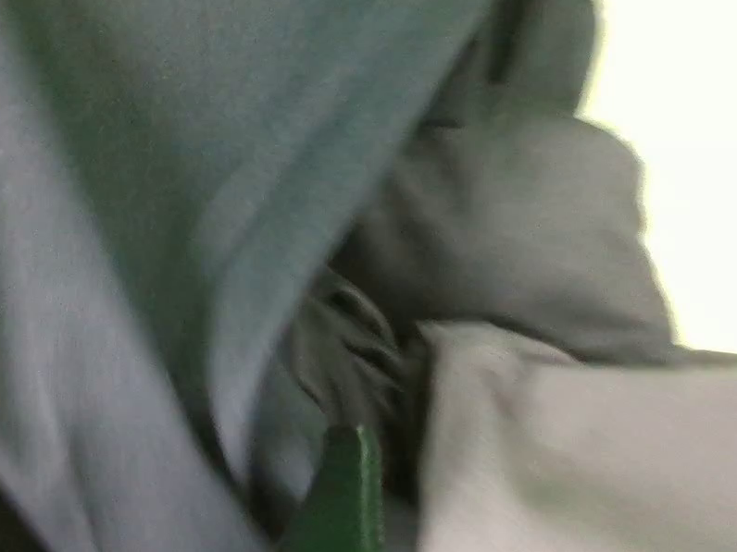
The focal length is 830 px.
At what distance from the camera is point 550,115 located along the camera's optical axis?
0.23 meters

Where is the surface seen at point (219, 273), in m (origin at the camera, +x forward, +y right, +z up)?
(0.154, -0.028, 0.001)

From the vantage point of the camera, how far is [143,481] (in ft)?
0.48

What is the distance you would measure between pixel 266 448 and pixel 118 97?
7.1cm

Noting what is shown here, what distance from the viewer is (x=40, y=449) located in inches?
5.77

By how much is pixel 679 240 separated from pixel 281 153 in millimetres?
161

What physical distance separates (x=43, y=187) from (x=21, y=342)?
0.03m

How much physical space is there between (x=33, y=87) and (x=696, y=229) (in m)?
0.21

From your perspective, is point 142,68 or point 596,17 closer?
point 142,68

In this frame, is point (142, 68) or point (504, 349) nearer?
point (142, 68)

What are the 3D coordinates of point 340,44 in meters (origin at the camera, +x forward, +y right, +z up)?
(0.161, -0.005, 0.044)

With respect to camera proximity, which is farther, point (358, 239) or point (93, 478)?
point (358, 239)

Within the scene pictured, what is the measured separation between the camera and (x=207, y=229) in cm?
15.7

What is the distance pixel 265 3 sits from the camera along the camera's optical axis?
15.8 centimetres

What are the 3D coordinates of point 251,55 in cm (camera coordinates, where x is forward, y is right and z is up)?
(15.8, -2.2, 4.2)

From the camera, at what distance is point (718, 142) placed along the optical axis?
27.5cm

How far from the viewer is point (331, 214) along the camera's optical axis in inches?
6.05

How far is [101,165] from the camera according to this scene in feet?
0.50

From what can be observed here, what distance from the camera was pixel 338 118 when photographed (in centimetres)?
15.9

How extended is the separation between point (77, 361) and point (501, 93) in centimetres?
13.9

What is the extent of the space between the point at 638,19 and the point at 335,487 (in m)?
0.23

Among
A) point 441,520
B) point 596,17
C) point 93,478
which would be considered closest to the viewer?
point 93,478

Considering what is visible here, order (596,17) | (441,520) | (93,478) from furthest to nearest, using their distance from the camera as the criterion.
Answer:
1. (596,17)
2. (441,520)
3. (93,478)
